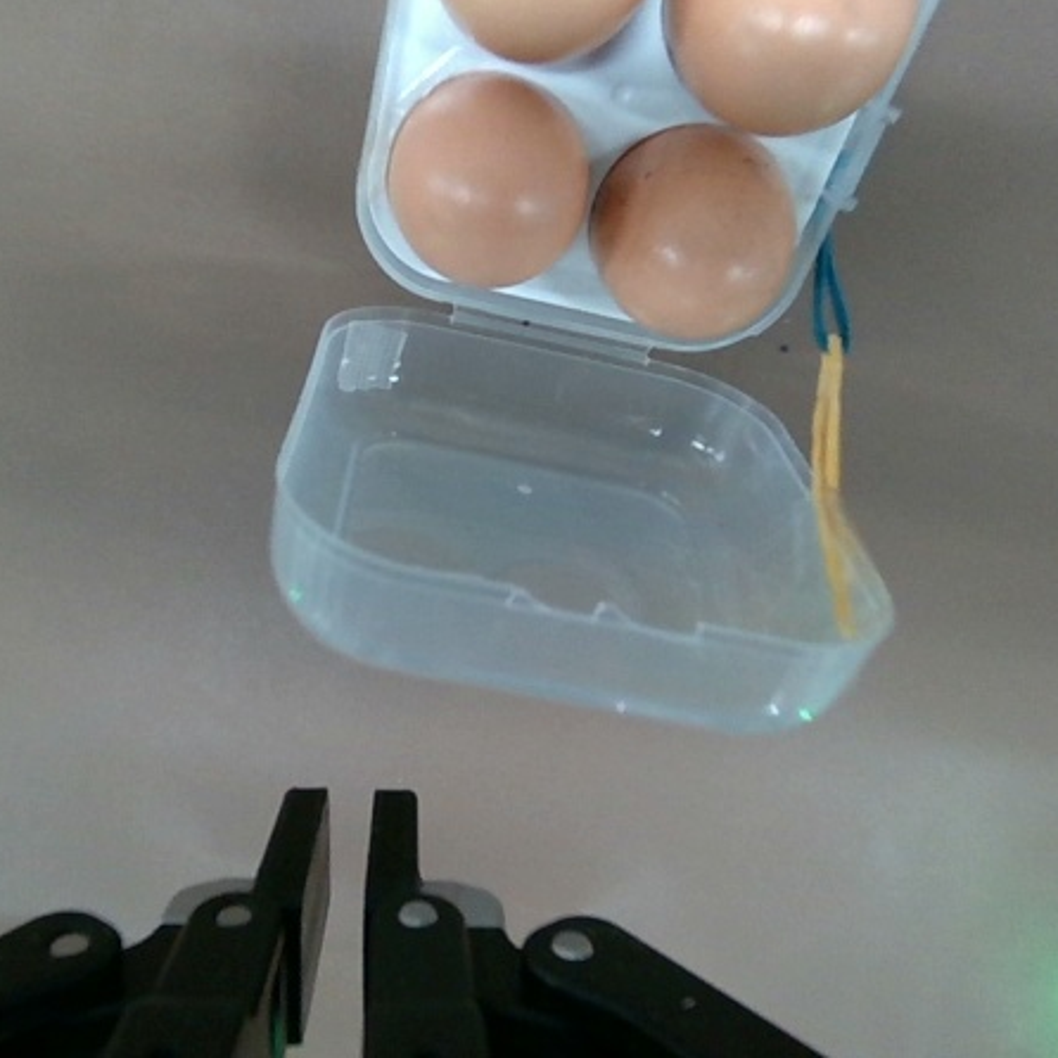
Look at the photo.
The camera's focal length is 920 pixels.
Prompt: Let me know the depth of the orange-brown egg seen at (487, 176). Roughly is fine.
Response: 18 cm

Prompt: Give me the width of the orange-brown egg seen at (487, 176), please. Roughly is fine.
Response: 4 cm

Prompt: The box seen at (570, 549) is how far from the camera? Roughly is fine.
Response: 17 cm

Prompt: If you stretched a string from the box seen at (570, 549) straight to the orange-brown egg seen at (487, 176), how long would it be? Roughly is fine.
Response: 8 cm

